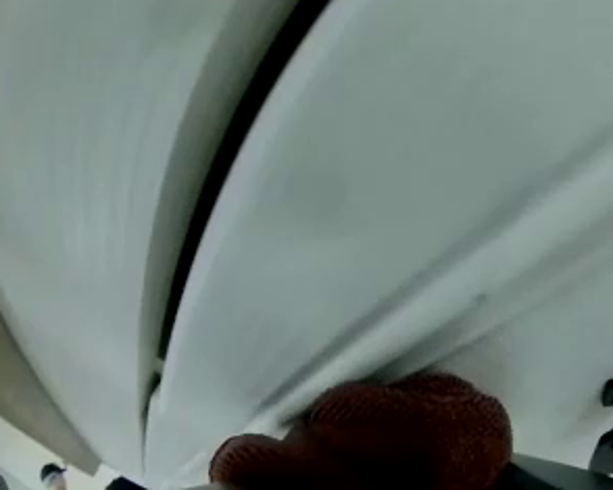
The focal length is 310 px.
Operator: The spot at 240,386 is less than 9 inches from camera, true?
Robot: Yes
Operator: camera to the dark red cloth seen at 378,457 distance pls
Robot: 3.1 inches from the camera.
Operator: Going by depth from the camera, is the spot at 251,374 the nearer one relative to the spot at 474,468?
Robot: No
Operator: Please tell me the depth of the spot at 564,374 as seen from the camera.
Robot: Around 3.0 inches.
Operator: I want to know how far the spot at 278,257 is from the camera.
Robot: Depth: 3.4 inches.
